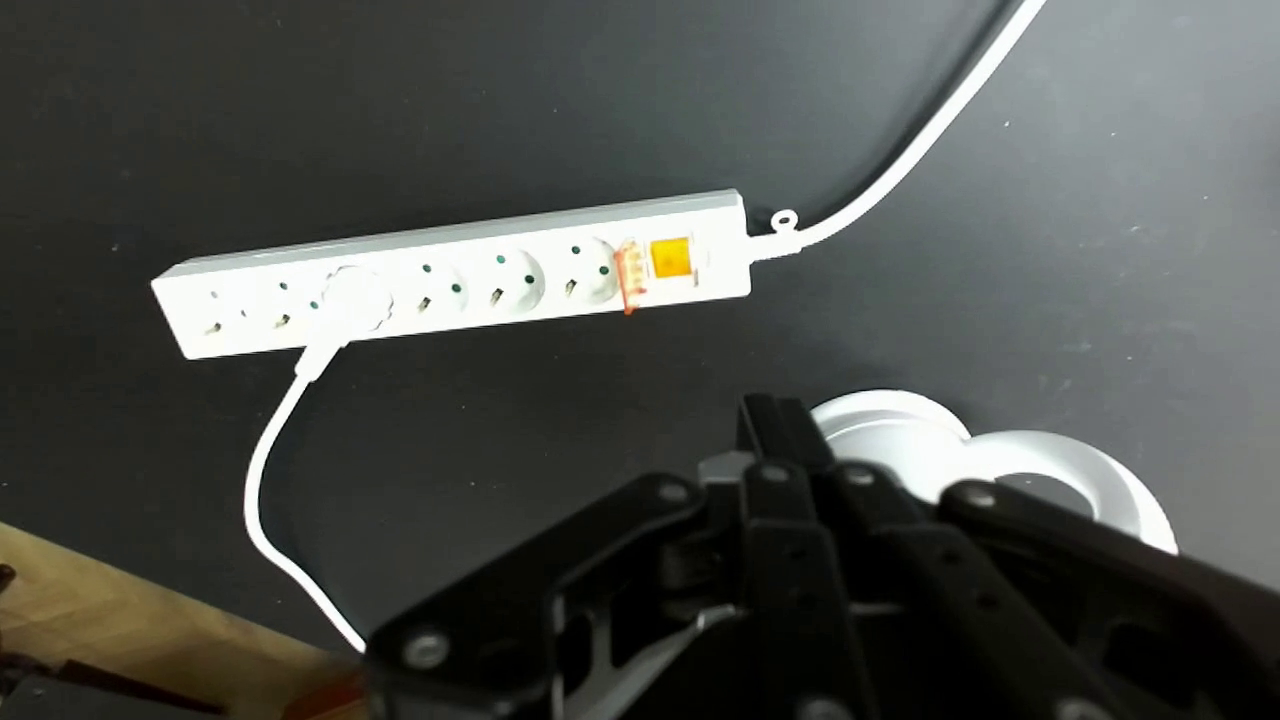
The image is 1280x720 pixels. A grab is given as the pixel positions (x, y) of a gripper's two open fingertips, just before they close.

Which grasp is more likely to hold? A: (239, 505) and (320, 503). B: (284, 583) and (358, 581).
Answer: B

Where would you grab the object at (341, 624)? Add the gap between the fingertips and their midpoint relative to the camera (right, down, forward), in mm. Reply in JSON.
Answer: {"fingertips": [[286, 587], [323, 546]], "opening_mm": 54, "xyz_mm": [-246, 147, 533]}

